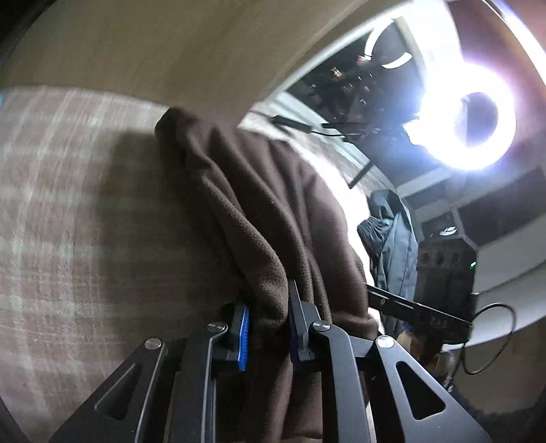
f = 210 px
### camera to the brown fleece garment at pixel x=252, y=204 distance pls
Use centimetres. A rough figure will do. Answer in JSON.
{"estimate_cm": 14}

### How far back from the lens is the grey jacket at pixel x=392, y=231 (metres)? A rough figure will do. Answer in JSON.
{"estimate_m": 0.40}

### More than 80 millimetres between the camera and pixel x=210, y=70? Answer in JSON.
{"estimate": true}

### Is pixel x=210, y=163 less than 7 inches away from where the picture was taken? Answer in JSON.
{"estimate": true}

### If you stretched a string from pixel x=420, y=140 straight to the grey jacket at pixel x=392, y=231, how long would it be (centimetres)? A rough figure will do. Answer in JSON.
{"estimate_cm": 22}

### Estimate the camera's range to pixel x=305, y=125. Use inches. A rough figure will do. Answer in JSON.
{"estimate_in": 14}

